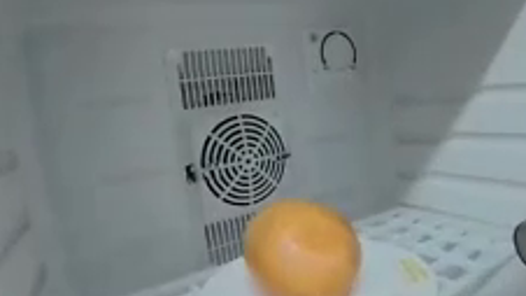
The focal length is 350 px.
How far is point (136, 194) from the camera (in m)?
0.272
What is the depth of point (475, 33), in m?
0.263
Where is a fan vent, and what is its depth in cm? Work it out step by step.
Position in the image: (243, 157)
Edge pixels: (244, 115), (244, 206)
Apparent size = 206 − 115 = 91 px
Real size ≈ 8.0 cm
Depth = focal length × real size / apparent size = 350 × 8.0 / 91 = 30.8 cm
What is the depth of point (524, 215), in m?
0.262
